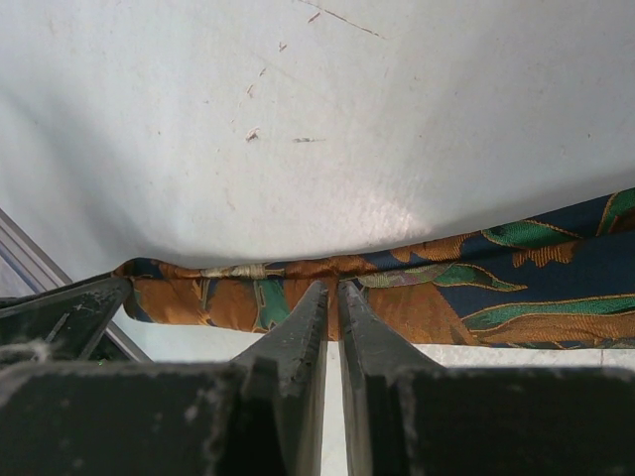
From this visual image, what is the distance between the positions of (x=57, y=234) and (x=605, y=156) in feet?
1.40

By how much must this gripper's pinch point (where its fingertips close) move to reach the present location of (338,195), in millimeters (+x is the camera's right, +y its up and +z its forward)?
(4, 36, 34)

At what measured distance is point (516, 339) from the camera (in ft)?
0.47

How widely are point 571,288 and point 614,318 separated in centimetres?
1.5

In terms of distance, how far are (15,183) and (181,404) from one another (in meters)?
0.47

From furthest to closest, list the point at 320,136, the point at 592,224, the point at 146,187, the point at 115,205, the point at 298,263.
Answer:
1. the point at 115,205
2. the point at 146,187
3. the point at 298,263
4. the point at 320,136
5. the point at 592,224

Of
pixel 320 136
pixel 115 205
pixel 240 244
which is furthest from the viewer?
pixel 115 205

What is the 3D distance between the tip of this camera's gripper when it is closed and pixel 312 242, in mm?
56

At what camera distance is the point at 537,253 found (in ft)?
0.43

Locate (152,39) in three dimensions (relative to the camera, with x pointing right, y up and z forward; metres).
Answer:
(-0.084, 0.101, 0.218)

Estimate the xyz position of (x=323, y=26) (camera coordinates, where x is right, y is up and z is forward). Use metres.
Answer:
(0.002, 0.079, 0.158)

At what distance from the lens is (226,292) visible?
0.775 ft

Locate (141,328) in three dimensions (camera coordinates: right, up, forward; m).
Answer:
(-0.147, -0.076, 0.362)

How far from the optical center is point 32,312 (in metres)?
0.26

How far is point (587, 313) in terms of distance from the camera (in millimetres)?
127

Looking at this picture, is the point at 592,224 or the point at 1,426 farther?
the point at 592,224

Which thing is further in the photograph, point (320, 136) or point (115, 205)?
point (115, 205)

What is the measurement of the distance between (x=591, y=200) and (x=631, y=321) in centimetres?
3.7

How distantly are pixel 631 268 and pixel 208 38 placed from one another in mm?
187

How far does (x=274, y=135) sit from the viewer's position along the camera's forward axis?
0.19 meters

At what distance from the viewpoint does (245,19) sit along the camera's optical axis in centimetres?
17.8

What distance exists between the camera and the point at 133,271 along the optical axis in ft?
0.97

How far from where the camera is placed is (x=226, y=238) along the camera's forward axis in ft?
0.79

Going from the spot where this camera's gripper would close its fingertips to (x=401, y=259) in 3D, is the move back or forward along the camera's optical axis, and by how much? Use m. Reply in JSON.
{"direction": "forward", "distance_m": 0.019}

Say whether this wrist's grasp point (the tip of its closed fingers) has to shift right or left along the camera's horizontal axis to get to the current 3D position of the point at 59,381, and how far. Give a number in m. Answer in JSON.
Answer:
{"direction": "left", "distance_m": 0.026}

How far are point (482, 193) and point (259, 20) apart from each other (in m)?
0.11

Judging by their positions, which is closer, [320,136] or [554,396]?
[554,396]
